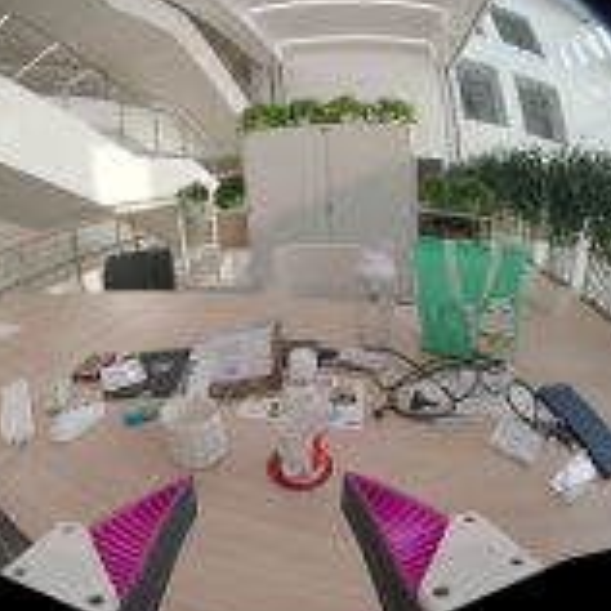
Along the camera's viewing axis, the red coaster at (299, 485) is 391 mm out.
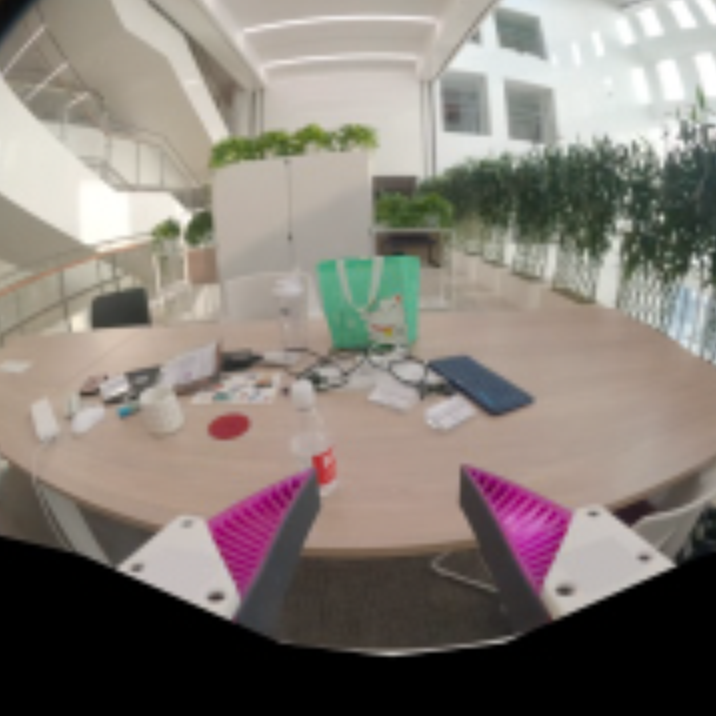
Along the camera's viewing axis, the dark tablet at (482, 386) is 744 mm out.
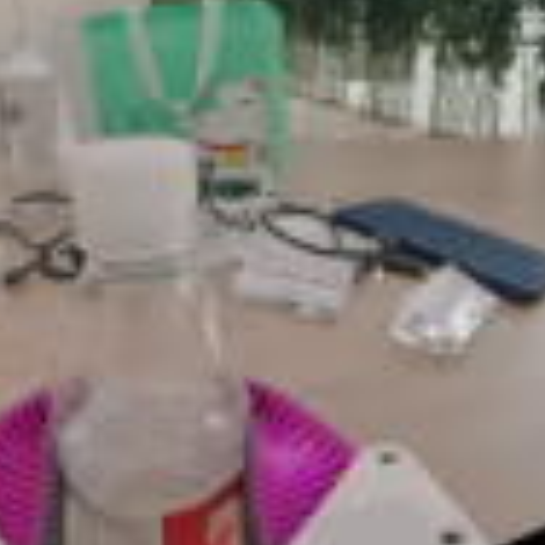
Along the camera's viewing axis, the surface at (66, 275) is 427 mm out.
